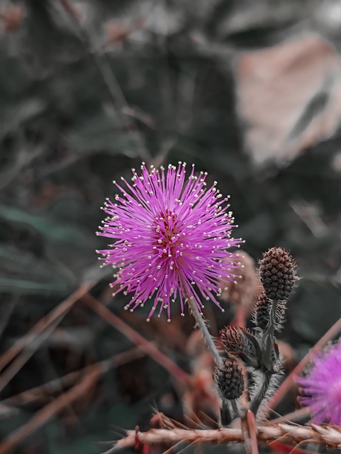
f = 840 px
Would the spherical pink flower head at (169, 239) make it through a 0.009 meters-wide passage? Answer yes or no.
No.

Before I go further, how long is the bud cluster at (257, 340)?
0.023 meters.

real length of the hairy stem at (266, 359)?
0.015 meters.

